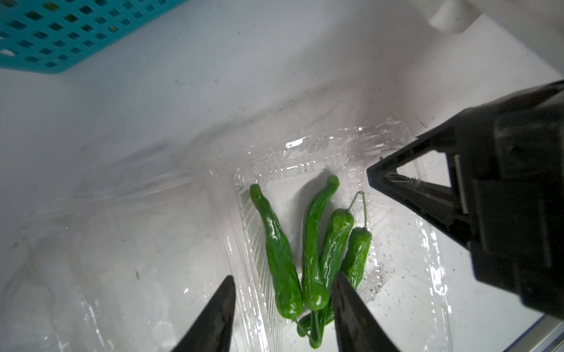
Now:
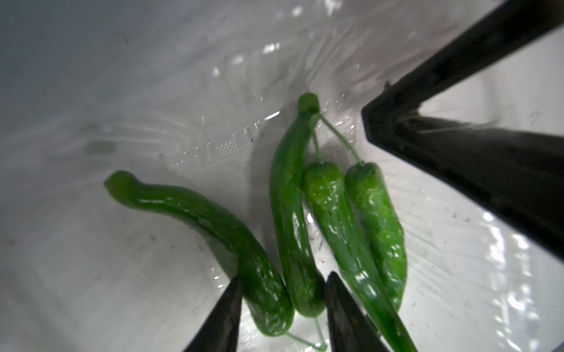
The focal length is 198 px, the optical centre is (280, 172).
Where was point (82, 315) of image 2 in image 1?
[194, 258]
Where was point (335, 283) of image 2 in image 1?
on the gripper
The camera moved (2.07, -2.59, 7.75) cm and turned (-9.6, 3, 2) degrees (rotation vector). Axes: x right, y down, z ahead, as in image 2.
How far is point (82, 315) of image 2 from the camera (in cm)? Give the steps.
Match in image 1: (194, 258)
Lens distortion: small, but non-square pixels can throw off triangulation
Estimated depth: about 10.4 cm
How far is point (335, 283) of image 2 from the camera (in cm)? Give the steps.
Match in image 1: it moves with the camera, so can't triangulate
Estimated depth: about 8.5 cm
